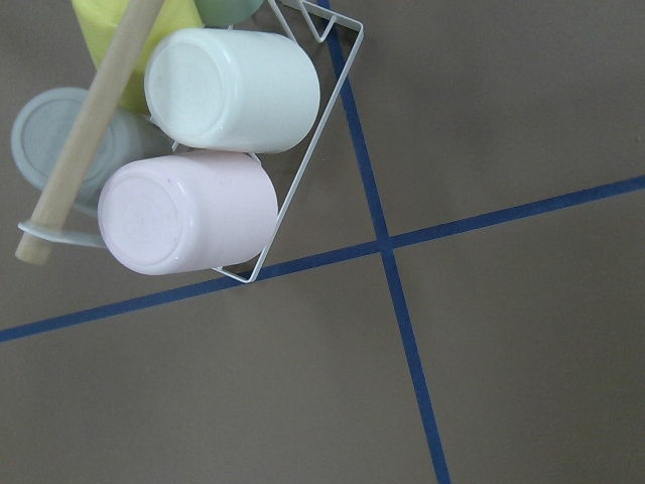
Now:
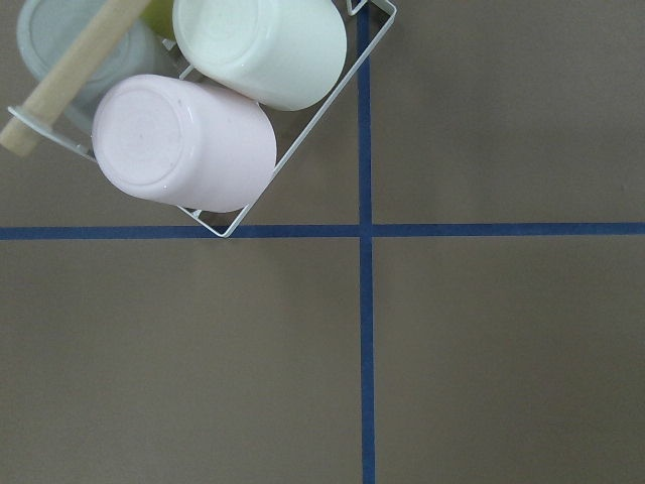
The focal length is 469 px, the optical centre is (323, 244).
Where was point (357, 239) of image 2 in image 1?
[378, 254]
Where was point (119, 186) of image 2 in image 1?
[135, 269]
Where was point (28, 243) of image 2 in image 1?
[75, 329]
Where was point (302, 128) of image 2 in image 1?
[300, 161]
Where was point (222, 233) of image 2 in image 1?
[248, 279]
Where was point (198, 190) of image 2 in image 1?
[207, 254]
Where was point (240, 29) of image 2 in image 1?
[209, 97]
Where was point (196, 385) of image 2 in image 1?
[256, 430]
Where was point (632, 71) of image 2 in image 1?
[617, 19]
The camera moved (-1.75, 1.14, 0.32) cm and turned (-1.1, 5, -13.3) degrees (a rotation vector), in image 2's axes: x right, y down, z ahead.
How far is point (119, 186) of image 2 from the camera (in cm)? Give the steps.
Match in image 1: (135, 269)
Lens distortion: small
Corrected for the turn = (135, 269) rotated by (1.1, -5, 13.3) degrees = (86, 210)
Shift in x = 86 − 119 = -33 px
Pixels from centre = 86 − 323 = -237 px
Depth = (focal length × move right − pixels from centre × move ahead) ÷ shift = (469 × (-1.75) − (-237) × 0.32) ÷ (-33) = (-820.75 − (-75.84)) ÷ (-33) = -744.91 ÷ (-33) = 22.6 cm
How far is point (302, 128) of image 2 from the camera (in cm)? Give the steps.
Match in image 1: (300, 161)
Lens distortion: small
Corrected for the turn = (300, 161) rotated by (1.1, -5, 13.3) degrees = (280, 143)
Shift in x = 280 − 302 = -22 px
Pixels from centre = 280 − 323 = -43 px
Depth = (focal length × move right − pixels from centre × move ahead) ÷ shift = (469 × (-1.75) − (-43) × 0.32) ÷ (-22) = (-820.75 − (-13.76)) ÷ (-22) = -806.99 ÷ (-22) = 36.7 cm
